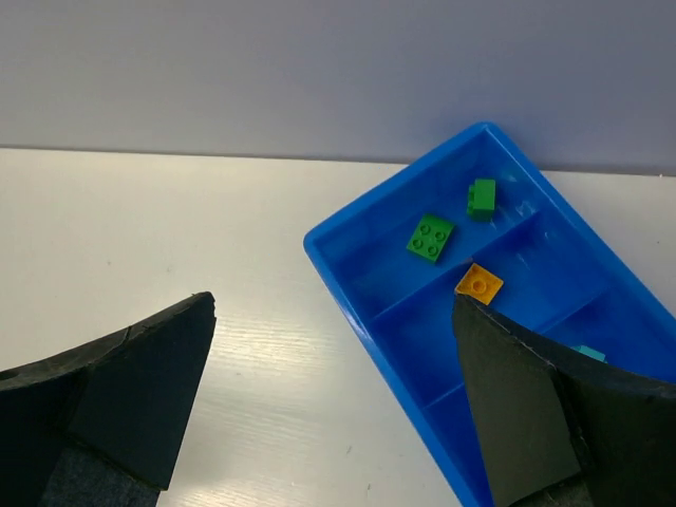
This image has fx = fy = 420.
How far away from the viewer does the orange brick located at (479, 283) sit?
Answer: 38.1 centimeters, roughly.
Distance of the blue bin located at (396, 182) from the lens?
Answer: About 36.3 centimeters.
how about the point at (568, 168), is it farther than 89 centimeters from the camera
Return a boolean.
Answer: False
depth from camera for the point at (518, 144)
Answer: Maybe 39.8 centimeters.
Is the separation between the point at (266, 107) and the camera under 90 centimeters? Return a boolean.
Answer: True
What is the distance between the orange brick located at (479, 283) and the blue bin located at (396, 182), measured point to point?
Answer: Close to 12.1 centimeters.
